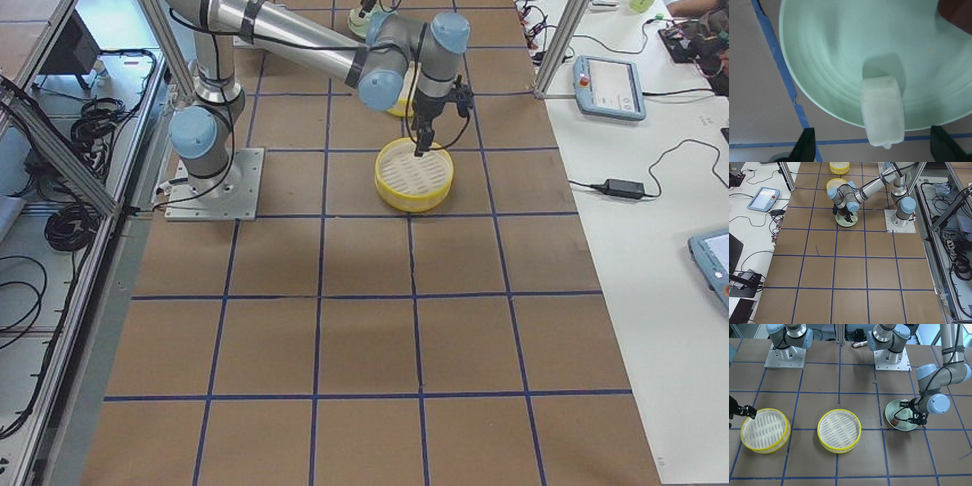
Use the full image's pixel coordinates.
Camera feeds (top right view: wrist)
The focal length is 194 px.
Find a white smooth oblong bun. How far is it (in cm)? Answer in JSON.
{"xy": [882, 110], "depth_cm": 16.8}
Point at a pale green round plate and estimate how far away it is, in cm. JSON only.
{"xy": [838, 24], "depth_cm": 15.3}
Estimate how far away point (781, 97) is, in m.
0.206
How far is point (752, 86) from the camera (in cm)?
19.7
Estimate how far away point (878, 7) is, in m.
0.144
